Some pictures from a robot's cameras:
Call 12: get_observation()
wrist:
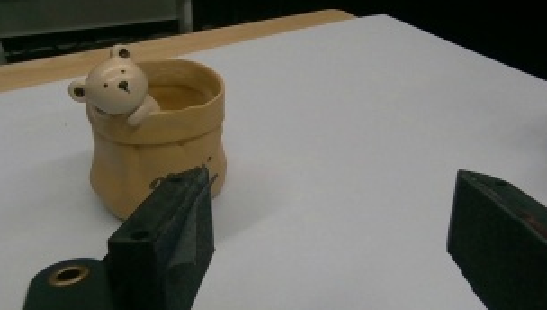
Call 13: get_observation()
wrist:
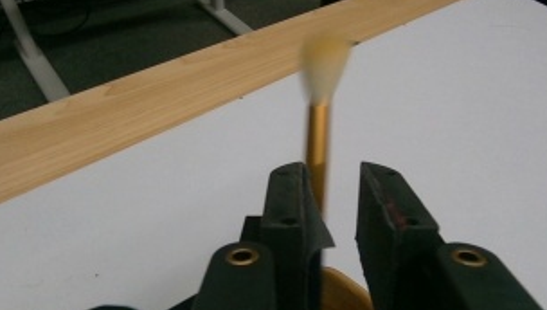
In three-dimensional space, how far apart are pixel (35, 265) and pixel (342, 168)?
18.7 cm
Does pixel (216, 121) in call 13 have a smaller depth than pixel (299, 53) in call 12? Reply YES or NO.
YES
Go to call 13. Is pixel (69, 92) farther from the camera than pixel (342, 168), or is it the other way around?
pixel (69, 92)
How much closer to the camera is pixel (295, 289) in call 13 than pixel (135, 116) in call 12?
12.6 cm
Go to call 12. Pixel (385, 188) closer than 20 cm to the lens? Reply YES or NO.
NO
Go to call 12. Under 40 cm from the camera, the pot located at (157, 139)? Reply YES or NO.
YES
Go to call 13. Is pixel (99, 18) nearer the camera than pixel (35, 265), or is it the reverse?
pixel (35, 265)
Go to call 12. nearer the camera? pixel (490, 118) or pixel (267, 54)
pixel (490, 118)
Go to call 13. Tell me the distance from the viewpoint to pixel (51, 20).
167.1 cm
